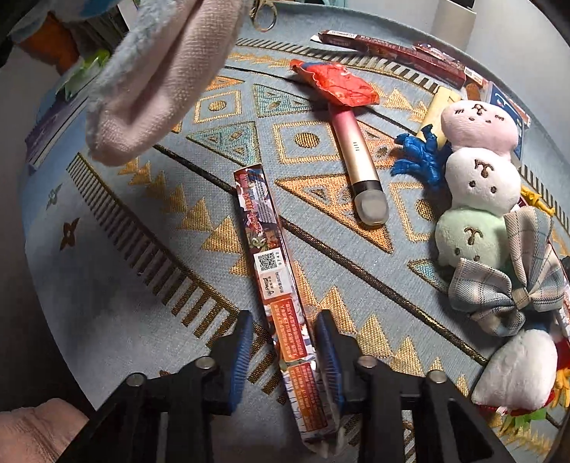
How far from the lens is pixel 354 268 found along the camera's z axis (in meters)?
0.130

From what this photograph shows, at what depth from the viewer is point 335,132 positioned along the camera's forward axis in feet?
0.534

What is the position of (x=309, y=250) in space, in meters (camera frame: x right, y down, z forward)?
(0.014, 0.011, 0.137)

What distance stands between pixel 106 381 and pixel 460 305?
0.817 feet

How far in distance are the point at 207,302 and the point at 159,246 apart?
2.17 inches

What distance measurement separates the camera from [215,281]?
0.136m

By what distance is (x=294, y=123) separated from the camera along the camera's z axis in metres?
0.176

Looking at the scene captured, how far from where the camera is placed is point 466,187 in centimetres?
9.9

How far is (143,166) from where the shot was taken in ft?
0.594

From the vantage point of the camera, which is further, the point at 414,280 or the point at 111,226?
the point at 111,226

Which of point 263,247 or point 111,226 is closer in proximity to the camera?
point 263,247

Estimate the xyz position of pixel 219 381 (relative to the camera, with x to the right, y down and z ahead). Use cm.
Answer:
(-2.3, 5.1, 6.7)

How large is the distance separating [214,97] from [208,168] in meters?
0.097

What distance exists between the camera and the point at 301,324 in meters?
0.112

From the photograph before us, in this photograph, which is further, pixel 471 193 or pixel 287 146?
pixel 287 146

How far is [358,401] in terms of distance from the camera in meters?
0.059

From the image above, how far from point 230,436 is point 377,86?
0.976 feet

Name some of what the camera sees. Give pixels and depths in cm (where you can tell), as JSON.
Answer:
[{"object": "patterned mat", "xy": [126, 291], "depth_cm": 13.9}, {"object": "long snack packet", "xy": [275, 291], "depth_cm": 12.0}, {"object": "keyring clasp", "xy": [263, 12]}]
